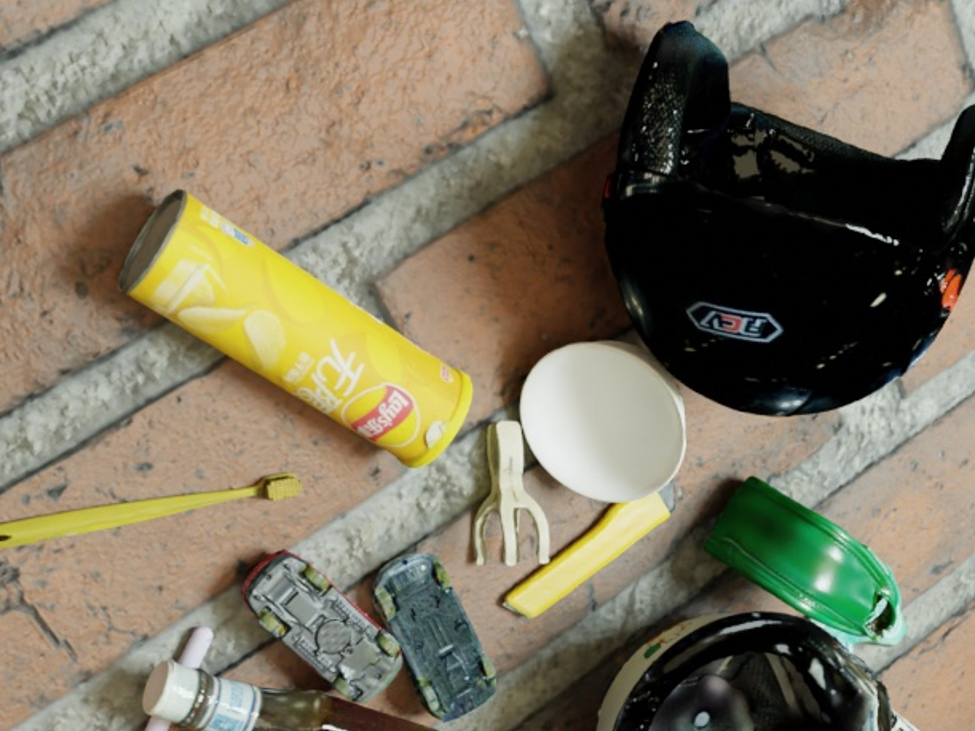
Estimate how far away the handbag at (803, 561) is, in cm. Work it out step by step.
Edges: (720, 512), (904, 632)
Physical size parallel to the image plane ≈ 16.2 cm
Size in the image = √((904 - 720)² + (632 - 512)²) = 220 px
Focal length ≈ 1460 px
Depth = focal length × physical size / size in the image = 1460 × 16.2 / 220 = 107.5 cm
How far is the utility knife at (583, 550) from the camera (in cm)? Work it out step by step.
Edges: (509, 610), (675, 483)
Physical size parallel to the image plane ≈ 15.1 cm
Size in the image = √((675 - 509)² + (610 - 483)²) = 209 px
Depth = focal length × physical size / size in the image = 1460 × 15.1 / 209 = 105.5 cm
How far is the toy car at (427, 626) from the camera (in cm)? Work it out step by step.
Edges: (395, 557), (472, 711)
Physical size parallel to the image plane ≈ 11.8 cm
Size in the image = √((472 - 395)² + (711 - 557)²) = 172 px
Depth = focal length × physical size / size in the image = 1460 × 11.8 / 172 = 100.2 cm
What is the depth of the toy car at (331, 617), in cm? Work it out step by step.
Edges: (254, 566), (389, 685)
Physical size parallel to the image plane ≈ 11.7 cm
Size in the image = √((389 - 254)² + (685 - 566)²) = 180 px
Depth = focal length × physical size / size in the image = 1460 × 11.7 / 180 = 94.9 cm
